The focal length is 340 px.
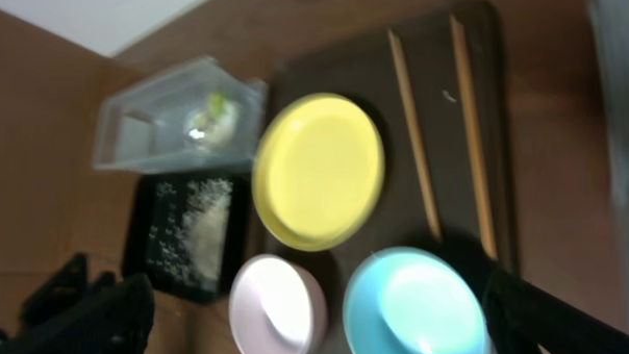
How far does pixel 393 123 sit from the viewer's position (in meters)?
0.372

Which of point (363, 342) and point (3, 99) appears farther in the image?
point (3, 99)

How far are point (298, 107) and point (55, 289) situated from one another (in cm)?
36.1

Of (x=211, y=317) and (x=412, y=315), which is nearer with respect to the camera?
(x=412, y=315)

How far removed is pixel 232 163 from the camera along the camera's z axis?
1.640 feet

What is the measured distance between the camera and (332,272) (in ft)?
1.252

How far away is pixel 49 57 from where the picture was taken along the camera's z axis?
839 millimetres

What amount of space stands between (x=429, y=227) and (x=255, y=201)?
223mm

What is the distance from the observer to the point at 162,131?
653 millimetres

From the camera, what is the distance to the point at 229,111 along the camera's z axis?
50.2 cm

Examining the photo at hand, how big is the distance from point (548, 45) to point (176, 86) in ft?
1.568

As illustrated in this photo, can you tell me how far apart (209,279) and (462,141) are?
0.390 meters

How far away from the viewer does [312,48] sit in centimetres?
46.4

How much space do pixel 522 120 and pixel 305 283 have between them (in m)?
0.261

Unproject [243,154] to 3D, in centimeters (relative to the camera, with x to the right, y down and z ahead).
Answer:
(-10.1, -3.2, 47.7)

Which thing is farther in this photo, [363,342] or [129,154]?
[129,154]

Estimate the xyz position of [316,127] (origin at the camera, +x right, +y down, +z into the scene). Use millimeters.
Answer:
(2, -63, 432)

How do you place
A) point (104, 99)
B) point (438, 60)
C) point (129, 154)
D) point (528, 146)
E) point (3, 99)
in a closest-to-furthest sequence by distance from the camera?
point (528, 146) → point (438, 60) → point (129, 154) → point (3, 99) → point (104, 99)

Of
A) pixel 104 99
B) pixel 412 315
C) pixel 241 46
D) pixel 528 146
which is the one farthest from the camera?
pixel 104 99

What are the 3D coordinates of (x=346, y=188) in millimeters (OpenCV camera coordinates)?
(36, 14, 391)

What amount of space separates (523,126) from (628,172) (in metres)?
0.080

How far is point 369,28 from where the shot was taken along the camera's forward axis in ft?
1.363

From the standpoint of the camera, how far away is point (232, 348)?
1.468ft
